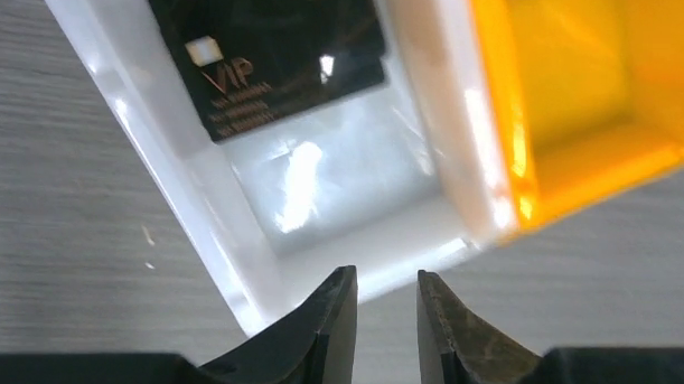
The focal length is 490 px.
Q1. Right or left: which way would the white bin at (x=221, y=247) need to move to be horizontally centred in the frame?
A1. Right.

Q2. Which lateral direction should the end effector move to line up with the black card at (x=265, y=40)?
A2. Left.

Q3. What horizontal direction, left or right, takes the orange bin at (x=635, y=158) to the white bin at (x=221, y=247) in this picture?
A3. Left.

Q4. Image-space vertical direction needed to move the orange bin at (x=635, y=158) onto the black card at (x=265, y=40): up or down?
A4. Up.

